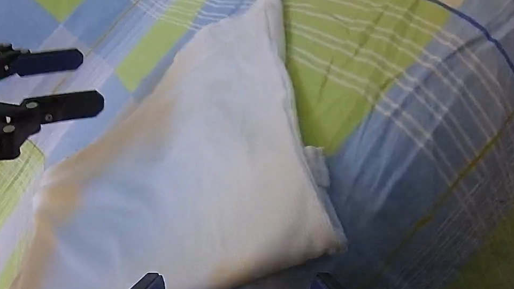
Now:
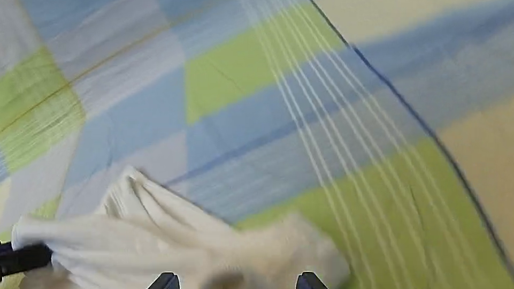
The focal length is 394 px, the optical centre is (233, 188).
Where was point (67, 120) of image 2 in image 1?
[29, 165]
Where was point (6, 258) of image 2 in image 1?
moved
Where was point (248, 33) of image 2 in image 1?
[155, 25]
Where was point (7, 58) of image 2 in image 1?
out of view
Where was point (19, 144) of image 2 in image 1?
out of view
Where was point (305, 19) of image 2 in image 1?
out of view
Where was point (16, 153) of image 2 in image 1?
out of view
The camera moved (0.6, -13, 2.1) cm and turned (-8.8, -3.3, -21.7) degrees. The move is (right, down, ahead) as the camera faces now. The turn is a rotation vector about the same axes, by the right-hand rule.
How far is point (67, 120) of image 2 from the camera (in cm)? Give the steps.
Same point in image 1: (29, 165)
Lens distortion: too large to triangulate
Depth by eye ≈ 53.0 cm
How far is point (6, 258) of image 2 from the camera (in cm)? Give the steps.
Same point in image 1: it moved, so can't triangulate
Depth by eye ≈ 26.1 cm
